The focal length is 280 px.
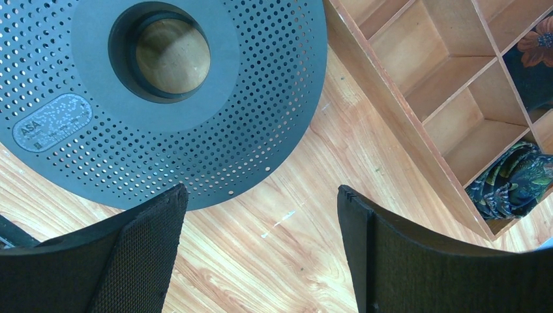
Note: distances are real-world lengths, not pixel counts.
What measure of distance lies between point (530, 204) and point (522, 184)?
0.03 metres

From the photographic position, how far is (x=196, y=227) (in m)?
0.27

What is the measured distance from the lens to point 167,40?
21.4 cm

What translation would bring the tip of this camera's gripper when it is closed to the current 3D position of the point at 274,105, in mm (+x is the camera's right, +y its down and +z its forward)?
(6, -51, 31)

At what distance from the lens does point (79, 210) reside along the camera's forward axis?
23.8 cm

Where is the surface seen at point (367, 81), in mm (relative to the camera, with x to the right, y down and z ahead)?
(78, -62, 235)

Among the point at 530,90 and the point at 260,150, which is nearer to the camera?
the point at 260,150

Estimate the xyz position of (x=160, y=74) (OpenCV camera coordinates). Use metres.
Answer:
(-0.090, -0.064, 0.220)

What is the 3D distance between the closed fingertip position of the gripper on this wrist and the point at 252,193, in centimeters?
12.2

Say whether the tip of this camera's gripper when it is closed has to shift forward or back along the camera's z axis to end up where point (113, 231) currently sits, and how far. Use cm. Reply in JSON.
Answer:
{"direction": "back", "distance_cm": 6.6}

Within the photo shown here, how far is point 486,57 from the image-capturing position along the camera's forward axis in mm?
232

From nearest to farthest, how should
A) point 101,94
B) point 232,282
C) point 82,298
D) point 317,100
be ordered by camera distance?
1. point 82,298
2. point 101,94
3. point 317,100
4. point 232,282

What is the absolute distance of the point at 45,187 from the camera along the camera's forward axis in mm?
227

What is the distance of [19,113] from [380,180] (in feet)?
0.97

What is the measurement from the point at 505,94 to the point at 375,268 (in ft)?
0.82

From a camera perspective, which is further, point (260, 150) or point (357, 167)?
point (357, 167)

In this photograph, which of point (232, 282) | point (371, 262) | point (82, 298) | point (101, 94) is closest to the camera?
point (82, 298)

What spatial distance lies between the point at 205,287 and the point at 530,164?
12.88 inches

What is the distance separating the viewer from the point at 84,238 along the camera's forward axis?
0.251ft

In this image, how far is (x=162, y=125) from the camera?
0.552 feet

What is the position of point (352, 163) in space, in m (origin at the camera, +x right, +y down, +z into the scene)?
(0.079, 0.009, 0.283)

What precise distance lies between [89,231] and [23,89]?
11.6 cm

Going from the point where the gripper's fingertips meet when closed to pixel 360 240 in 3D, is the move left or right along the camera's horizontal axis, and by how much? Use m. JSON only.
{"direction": "right", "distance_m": 0.040}

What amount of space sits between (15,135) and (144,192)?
0.242 ft

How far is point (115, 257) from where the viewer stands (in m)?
0.08

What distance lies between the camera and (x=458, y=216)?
318 mm

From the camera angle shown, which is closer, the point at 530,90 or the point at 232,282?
the point at 530,90
